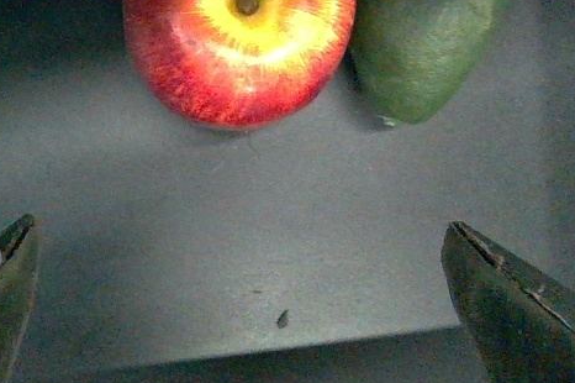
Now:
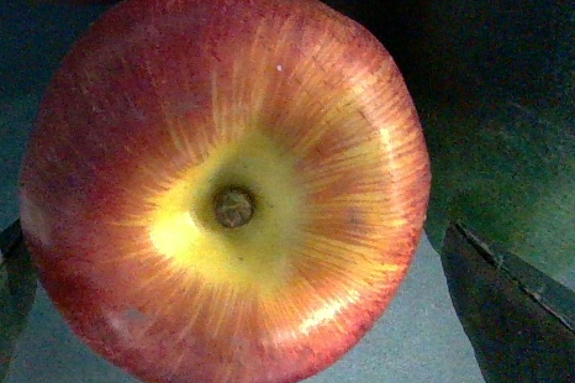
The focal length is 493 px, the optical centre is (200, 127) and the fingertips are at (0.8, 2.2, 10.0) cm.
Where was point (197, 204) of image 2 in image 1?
out of view
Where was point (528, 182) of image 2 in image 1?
[412, 19]
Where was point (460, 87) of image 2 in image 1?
out of view
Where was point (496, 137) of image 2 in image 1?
out of view
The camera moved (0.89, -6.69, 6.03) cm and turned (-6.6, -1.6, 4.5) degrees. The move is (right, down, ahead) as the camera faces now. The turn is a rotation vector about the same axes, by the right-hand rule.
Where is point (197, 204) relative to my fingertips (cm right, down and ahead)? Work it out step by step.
Same point in image 1: out of view, so can't triangulate
Depth: about 7.6 cm
Right of the camera = (x - centre x) * depth / focal length = (197 - 200) * 7.6 / 493 = 0.0 cm
Down from the camera = (y - centre y) * depth / focal length = (204 - 127) * 7.6 / 493 = 1.2 cm
Offset = (right, down, depth) - fingertips = (0.0, 1.2, 7.6) - (0.8, 2.2, 10.0) = (-0.8, -1.0, -2.4) cm
Would the fingertips close on that exact spot? no
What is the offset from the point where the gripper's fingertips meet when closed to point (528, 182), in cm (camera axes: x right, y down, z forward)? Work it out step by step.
Same point in image 1: (412, 19)
Lens distortion: small
Corrected for the turn = (412, 19) rotated by (6.6, 1.6, -4.5) degrees = (424, -62)
Parallax in y = -62 - 182 = -244 px
Pixels from centre = -62 - 127 = -189 px
Depth = (focal length * move down - pixels from centre * move ahead) / parallax = (493 * (-6.69) - (-189) * 6.03) / (-244) = (-3298.17 - (-1139.67)) / (-244) = -2158.5 / (-244) = 8.8 cm
Right of the camera = (x - centre x) * depth / focal length = (528 - 200) * 8.8 / 493 = 5.9 cm
Down from the camera = (y - centre y) * depth / focal length = (182 - 127) * 8.8 / 493 = 1.0 cm
Offset = (right, down, depth) - fingertips = (5.9, 1.0, 8.8) - (0.8, 2.2, 10.0) = (5.1, -1.2, -1.2) cm
Would the fingertips close on that exact spot? no
